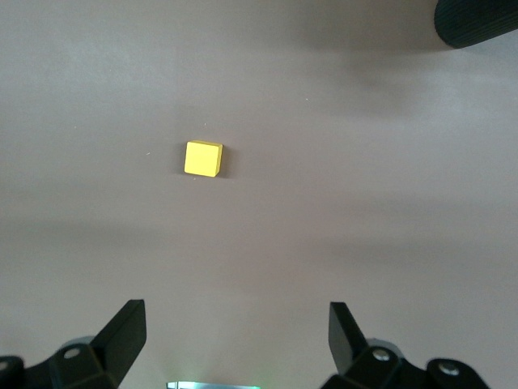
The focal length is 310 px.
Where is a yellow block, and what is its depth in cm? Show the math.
Position in the image: (204, 154)
Endpoints: (186, 156), (220, 160)
Apparent size = sqrt((220 - 186)**2 + (160 - 156)**2) = 34 px
Actual size ~ 5.4 cm
Depth = focal length * actual size / apparent size = 310 * 5.4 / 34 = 49.2 cm
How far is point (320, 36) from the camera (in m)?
0.491
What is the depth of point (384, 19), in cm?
48.4
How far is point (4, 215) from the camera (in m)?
0.569
